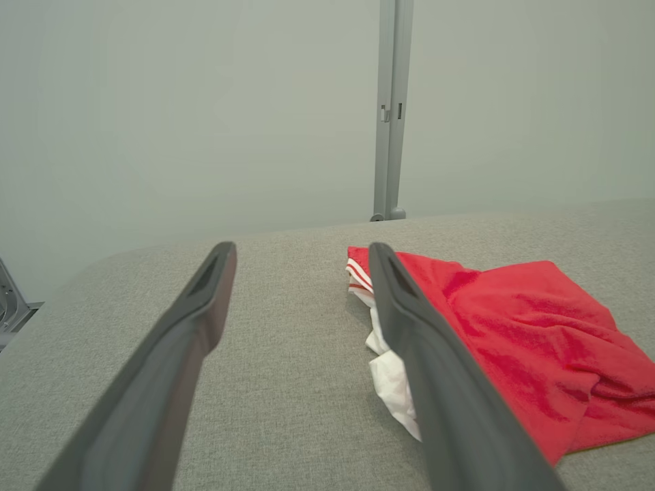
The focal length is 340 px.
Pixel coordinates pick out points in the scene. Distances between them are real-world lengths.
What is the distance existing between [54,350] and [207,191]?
0.510m

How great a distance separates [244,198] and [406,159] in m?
0.405

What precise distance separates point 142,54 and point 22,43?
0.233m

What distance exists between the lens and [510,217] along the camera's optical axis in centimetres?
53.8

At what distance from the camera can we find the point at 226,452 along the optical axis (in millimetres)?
231

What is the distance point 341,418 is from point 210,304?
0.700 ft

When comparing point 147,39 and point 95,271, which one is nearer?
point 95,271

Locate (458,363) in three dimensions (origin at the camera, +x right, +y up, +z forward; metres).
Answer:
(0.027, -0.025, 0.073)

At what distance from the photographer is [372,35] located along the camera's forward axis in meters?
0.677

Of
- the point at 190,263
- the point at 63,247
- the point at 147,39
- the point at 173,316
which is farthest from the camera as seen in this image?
the point at 63,247

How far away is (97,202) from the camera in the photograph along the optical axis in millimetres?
732

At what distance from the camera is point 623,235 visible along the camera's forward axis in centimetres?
47.7

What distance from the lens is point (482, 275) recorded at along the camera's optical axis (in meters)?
0.369

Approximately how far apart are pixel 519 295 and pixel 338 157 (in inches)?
21.81

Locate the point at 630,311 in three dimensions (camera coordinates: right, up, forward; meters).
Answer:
(0.290, -0.063, 0.342)

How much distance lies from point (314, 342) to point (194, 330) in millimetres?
250

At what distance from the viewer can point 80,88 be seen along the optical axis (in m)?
0.617

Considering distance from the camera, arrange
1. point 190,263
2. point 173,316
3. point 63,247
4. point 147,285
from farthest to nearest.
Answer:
point 63,247 > point 190,263 > point 147,285 > point 173,316

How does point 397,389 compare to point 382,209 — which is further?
point 382,209

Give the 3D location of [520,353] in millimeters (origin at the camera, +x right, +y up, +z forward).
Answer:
(141, -79, 259)

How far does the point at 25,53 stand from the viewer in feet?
1.859

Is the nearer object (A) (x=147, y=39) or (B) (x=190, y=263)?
(B) (x=190, y=263)

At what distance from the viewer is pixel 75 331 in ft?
1.109
